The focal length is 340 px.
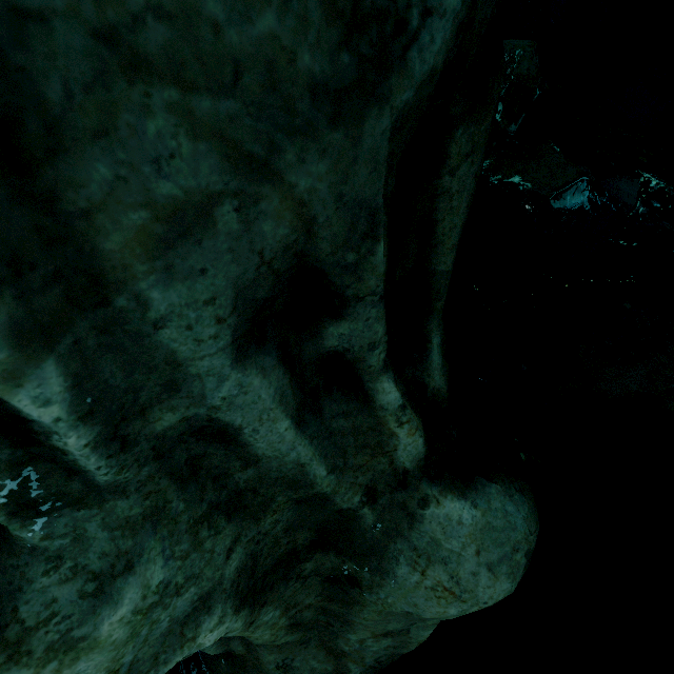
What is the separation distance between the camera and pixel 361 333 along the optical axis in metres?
1.21

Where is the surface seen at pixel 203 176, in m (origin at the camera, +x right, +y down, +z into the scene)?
(-0.25, -0.30, 0.63)

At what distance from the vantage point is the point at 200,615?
1199 mm

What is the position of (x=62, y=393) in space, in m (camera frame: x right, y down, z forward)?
(-0.57, 0.12, 0.70)

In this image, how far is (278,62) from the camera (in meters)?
0.61

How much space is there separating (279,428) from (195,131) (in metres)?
0.93

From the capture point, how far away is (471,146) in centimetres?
116

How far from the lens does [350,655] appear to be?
6.83 feet

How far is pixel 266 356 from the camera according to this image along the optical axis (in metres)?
1.11

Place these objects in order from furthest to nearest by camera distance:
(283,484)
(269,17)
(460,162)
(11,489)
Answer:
(283,484) > (460,162) > (11,489) > (269,17)

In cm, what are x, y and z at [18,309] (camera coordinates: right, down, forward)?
(-50, -4, 53)

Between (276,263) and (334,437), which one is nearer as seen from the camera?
(276,263)

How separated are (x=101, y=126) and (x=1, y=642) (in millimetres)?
1239

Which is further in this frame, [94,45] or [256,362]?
[256,362]

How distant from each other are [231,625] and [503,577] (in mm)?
1226

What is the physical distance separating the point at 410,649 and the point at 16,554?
2244 mm

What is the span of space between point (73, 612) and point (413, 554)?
1.32 m

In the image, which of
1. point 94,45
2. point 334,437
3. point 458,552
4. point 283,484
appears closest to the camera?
point 94,45

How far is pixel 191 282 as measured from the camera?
74 centimetres

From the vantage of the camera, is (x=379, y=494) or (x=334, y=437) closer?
(x=334, y=437)

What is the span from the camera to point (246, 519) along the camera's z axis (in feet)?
4.40

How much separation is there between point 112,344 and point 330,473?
3.30ft

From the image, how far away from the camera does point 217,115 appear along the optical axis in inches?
23.6
